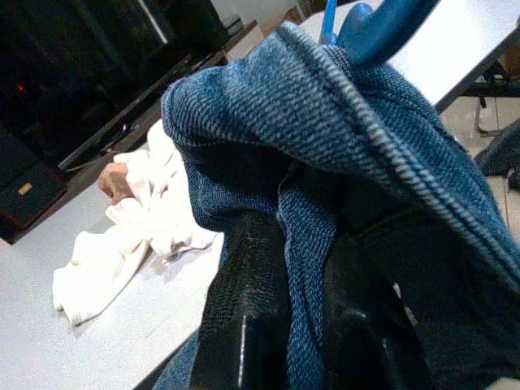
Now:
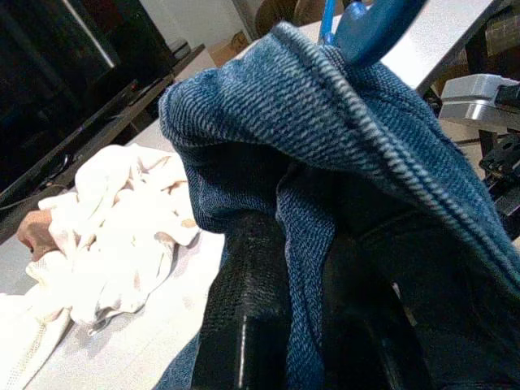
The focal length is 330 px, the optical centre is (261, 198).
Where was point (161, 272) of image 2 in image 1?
hidden
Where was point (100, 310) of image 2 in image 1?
[174, 245]
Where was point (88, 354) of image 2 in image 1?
[163, 280]
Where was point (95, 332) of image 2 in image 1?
[168, 263]
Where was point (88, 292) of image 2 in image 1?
[164, 229]
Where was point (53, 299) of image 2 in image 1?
[131, 236]
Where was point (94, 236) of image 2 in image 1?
[166, 186]
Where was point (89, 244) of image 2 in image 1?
[162, 192]
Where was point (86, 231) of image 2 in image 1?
[159, 180]
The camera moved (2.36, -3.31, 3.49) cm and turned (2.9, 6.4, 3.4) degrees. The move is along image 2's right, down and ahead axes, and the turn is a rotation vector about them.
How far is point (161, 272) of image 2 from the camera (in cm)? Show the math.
In image 1: hidden, so can't triangulate
Estimated depth ≈ 35.2 cm
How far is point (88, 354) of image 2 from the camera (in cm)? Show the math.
In image 1: (163, 280)
Lens distortion: small
Without the rotation = (163, 280) rotated by (-2.9, -6.4, -3.4) degrees = (125, 309)
Disparity in y = 309 - 354 = -45 px
Pixels from centre = 309 - 198 = 111 px
Depth = (focal length · move down - pixels from centre · move ahead) / disparity = (330 · (-3.31) - 111 · 3.49) / (-45) = (-1092.3 - 387.39) / (-45) = -1479.69 / (-45) = 32.9 cm
